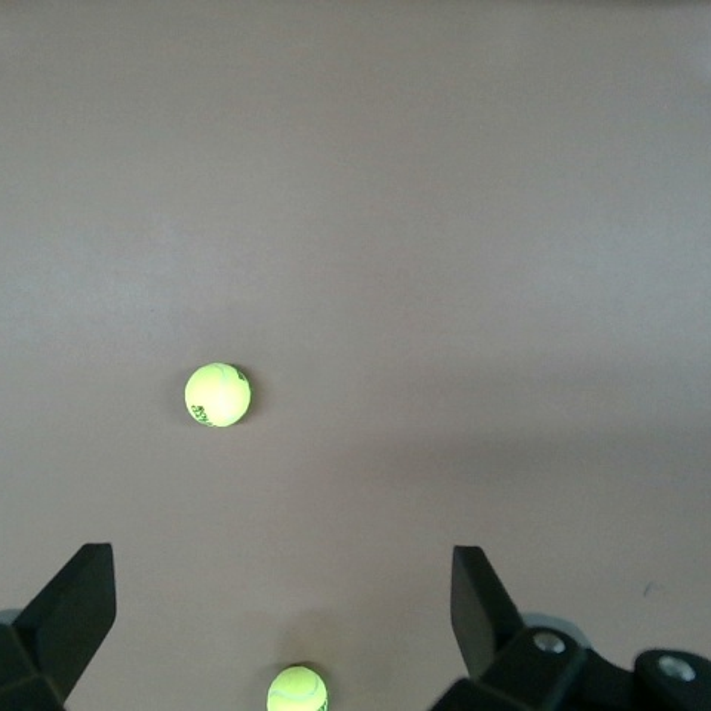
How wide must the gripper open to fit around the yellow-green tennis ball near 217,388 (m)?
The yellow-green tennis ball near 217,388 is approximately 0.066 m in width.
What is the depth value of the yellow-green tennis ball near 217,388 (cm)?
Relative to the camera, the yellow-green tennis ball near 217,388 sits at a depth of 59.2 cm.
